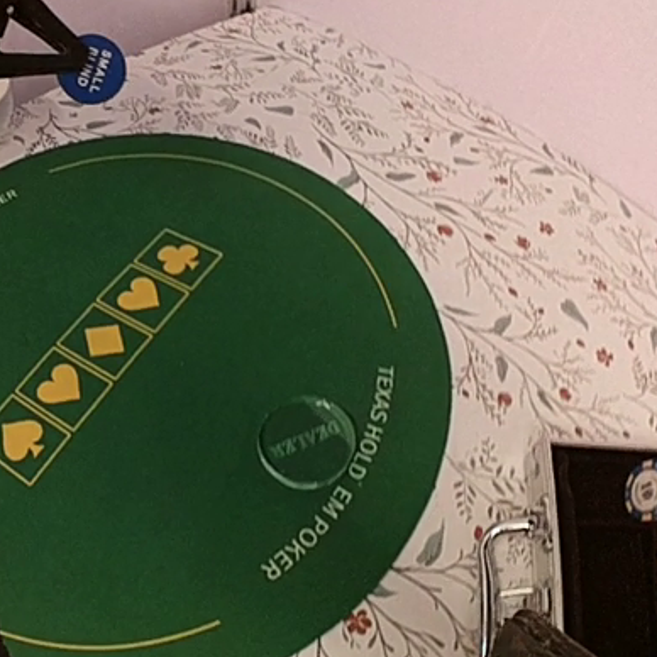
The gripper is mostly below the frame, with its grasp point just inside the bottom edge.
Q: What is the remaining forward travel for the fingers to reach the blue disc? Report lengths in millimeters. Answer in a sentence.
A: The fingertips would draw even with the blue disc after a forward move of 323 millimeters.
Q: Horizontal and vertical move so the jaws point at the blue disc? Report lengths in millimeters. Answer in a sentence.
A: The lateral and vertical move bringing the gripper in line with the blue disc is 100 millimeters left and 116 millimeters up.
